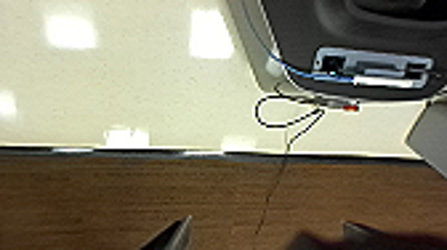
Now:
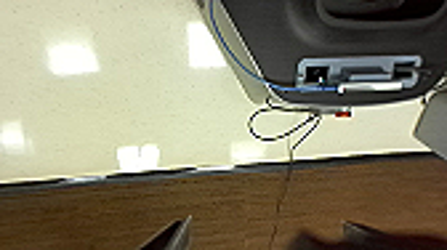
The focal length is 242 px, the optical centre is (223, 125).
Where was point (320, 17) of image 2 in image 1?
[346, 6]
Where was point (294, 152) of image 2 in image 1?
[290, 145]
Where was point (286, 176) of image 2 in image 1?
[280, 168]
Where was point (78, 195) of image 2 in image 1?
[71, 165]
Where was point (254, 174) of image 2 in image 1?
[249, 162]
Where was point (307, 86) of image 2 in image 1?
[322, 74]
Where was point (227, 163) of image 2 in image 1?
[222, 149]
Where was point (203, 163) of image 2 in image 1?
[198, 146]
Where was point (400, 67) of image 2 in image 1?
[412, 68]
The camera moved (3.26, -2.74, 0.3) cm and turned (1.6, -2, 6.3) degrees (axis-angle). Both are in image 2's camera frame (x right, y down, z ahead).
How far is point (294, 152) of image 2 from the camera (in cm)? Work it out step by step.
In image 1: (290, 145)
Lens distortion: small
Corrected for the turn = (290, 145) rotated by (-1.6, 2, -6.3) degrees = (302, 144)
Disparity in x = 302 - 294 = 8 px, too small to triangulate
Depth ≈ 88.4 cm
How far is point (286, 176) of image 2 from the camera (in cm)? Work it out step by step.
In image 1: (280, 168)
Lens distortion: small
Corrected for the turn = (280, 168) rotated by (-1.6, 2, -6.3) degrees = (294, 168)
Disparity in x = 294 - 286 = 8 px, too small to triangulate
Depth ≈ 92.7 cm
